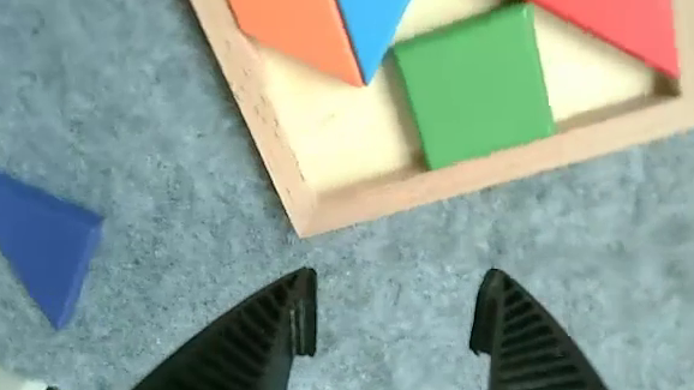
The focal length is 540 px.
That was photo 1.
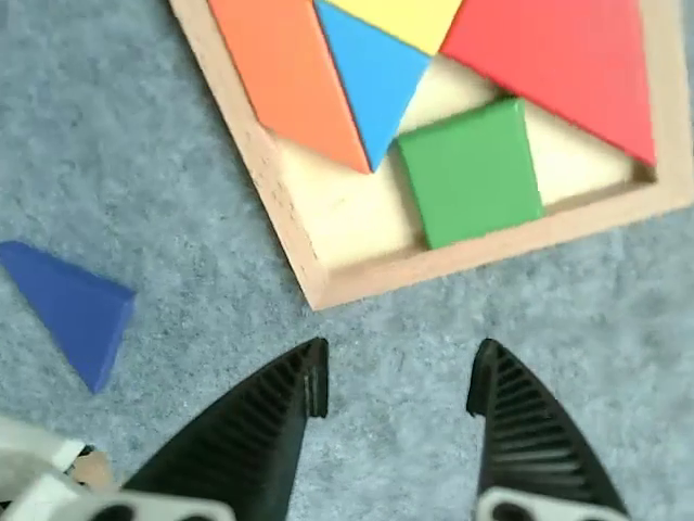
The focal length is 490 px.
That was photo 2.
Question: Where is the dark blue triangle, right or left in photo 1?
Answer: Left.

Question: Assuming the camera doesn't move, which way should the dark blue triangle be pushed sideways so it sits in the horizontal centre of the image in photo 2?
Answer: Right.

